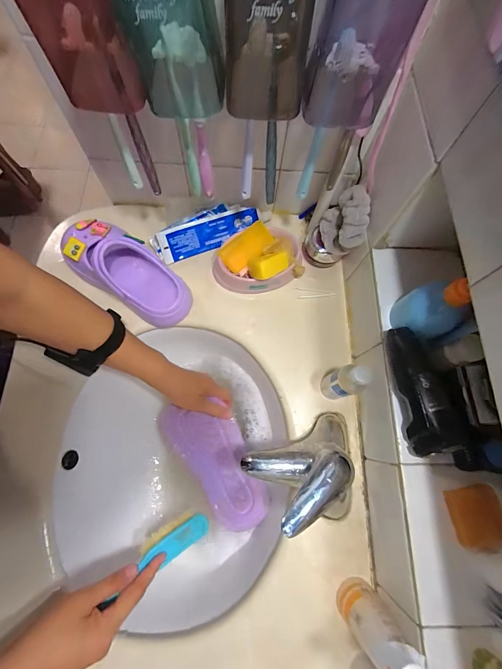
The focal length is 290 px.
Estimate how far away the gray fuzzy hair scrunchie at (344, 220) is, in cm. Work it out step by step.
Edges: (345, 189), (345, 255)
True size ≈ 9.6 cm
Size in the image = 255 - 189 = 66 px
Depth = focal length × true size / size in the image = 290 × 9.6 / 66 = 42.2 cm
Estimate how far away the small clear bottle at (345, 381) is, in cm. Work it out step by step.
Edges: (320, 388), (371, 374)
True size ≈ 7.4 cm
Size in the image = √((371 - 320)² + (388 - 374)²) = 53 px
Depth = focal length × true size / size in the image = 290 × 7.4 / 53 = 40.5 cm
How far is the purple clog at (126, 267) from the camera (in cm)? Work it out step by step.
Edges: (66, 229), (189, 312)
True size ≈ 23.4 cm
Size in the image = √((189 - 66)² + (312 - 229)²) = 148 px
Depth = focal length × true size / size in the image = 290 × 23.4 / 148 = 45.9 cm
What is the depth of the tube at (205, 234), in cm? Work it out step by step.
Edges: (155, 252), (257, 210)
True size ≈ 19.5 cm
Size in the image = √((257 - 155)² + (252 - 210)²) = 110 px
Depth = focal length × true size / size in the image = 290 × 19.5 / 110 = 51.4 cm
